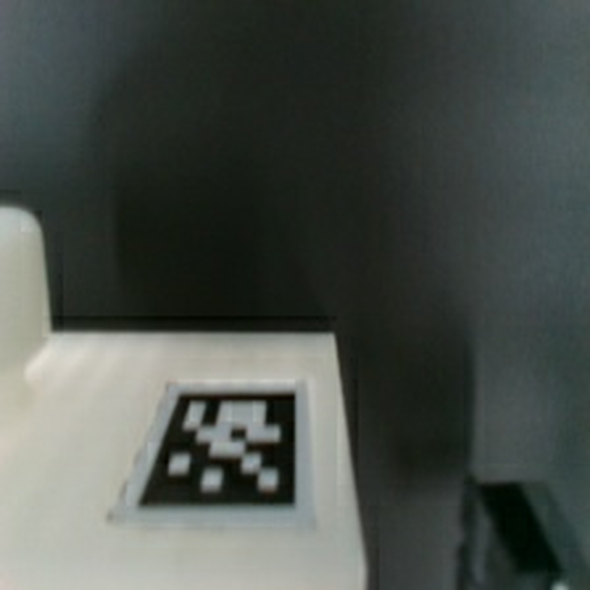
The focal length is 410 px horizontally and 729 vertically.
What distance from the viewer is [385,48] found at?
0.258ft

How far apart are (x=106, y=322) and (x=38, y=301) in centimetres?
2.3

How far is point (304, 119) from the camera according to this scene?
8.1cm

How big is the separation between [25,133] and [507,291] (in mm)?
98

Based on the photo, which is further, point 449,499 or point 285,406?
point 449,499

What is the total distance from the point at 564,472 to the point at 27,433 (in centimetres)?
10.4

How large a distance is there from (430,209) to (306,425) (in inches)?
1.48

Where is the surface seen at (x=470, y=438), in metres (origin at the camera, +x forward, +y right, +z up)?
(0.091, 0.037, -0.018)

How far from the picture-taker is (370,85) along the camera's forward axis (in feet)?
0.261

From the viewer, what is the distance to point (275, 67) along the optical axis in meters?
0.079

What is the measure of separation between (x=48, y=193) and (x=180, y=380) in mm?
36

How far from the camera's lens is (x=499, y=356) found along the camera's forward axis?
8.8 cm

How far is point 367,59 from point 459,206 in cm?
2.5

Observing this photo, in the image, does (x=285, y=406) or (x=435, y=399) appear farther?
(x=435, y=399)

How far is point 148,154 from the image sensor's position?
82 millimetres

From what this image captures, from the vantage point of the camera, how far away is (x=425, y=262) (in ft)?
0.279

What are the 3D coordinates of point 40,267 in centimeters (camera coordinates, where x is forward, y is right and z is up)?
(6.5, -4.0, 0.2)

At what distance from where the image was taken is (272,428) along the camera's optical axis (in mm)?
63

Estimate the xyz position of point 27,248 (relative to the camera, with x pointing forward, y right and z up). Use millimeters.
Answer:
(62, -40, 3)

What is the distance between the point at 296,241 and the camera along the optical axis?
0.084 meters
